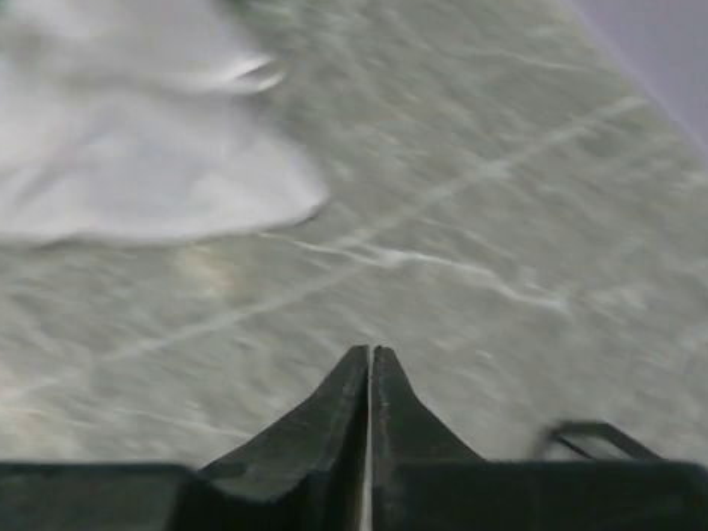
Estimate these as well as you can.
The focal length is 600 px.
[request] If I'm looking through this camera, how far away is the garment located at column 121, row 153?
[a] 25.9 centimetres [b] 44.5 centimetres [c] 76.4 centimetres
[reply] b
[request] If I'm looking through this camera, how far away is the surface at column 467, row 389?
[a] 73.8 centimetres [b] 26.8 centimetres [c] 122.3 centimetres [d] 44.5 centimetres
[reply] d
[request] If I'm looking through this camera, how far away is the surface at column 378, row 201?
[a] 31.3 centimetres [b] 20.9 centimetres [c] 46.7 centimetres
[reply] c
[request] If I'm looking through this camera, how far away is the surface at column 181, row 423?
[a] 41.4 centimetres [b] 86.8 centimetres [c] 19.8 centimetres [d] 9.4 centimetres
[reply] a
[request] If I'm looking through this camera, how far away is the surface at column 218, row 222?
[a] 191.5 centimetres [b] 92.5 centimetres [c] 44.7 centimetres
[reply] c
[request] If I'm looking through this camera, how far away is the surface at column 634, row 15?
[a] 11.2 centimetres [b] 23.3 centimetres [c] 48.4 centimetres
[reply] c
